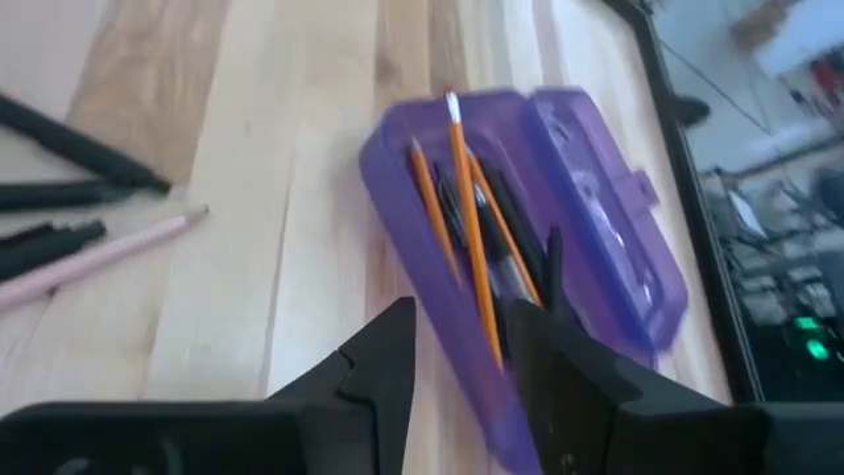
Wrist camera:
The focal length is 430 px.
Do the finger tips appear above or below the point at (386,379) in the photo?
above
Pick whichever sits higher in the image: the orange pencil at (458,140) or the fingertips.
the orange pencil at (458,140)
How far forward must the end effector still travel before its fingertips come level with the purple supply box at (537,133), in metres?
approx. 0.211 metres
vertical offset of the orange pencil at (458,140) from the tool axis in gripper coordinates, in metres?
up 0.025 metres
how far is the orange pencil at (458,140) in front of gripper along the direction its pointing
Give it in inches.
approx. 5.5 inches
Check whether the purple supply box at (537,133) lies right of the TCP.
yes
